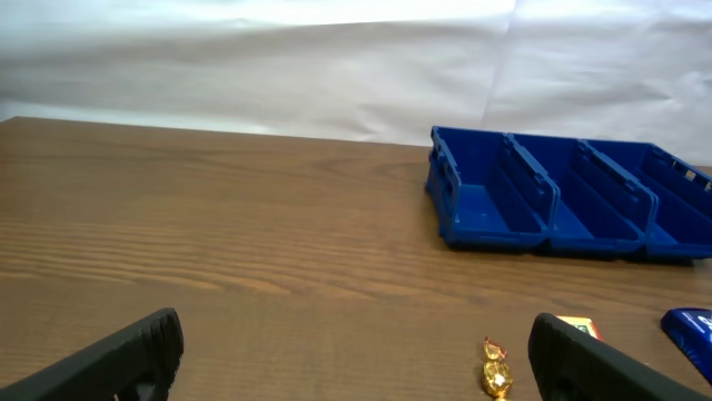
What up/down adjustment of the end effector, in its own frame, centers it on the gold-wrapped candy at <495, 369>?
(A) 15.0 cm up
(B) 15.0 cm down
(B)
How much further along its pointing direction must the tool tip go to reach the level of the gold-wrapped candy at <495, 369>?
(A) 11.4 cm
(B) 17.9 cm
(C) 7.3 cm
(A)
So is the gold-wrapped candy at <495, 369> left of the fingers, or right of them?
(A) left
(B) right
(B)
